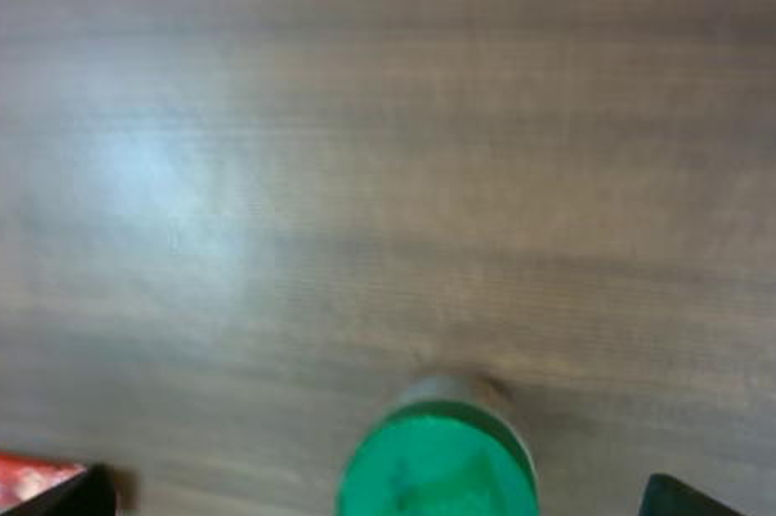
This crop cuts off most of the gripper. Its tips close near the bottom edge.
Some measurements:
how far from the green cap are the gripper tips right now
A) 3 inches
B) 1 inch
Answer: A) 3 inches
